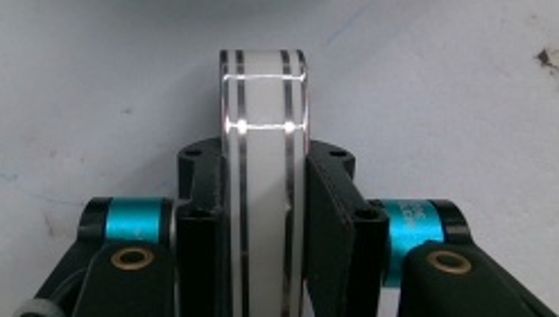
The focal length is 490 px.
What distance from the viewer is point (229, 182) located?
8.4 centimetres

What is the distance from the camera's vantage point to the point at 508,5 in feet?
0.435

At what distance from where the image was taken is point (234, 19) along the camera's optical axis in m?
0.120

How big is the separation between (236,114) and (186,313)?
1.35 inches

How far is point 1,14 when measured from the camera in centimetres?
11.0

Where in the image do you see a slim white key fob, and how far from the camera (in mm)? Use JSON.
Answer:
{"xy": [261, 168], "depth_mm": 85}

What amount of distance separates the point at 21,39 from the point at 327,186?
0.083 m

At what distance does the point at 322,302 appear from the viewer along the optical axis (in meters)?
0.081

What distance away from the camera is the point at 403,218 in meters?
0.081

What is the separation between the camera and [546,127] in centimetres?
12.8

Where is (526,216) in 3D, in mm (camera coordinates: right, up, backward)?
(57, -14, -123)

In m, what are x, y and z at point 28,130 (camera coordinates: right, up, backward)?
(-0.058, 0.007, -0.107)

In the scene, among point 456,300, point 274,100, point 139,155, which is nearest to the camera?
point 456,300

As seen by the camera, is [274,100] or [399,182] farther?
[399,182]

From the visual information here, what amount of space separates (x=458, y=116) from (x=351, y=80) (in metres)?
0.027

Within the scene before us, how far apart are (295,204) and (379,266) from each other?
18mm

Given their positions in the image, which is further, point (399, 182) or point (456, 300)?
point (399, 182)

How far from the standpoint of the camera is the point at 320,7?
124 millimetres
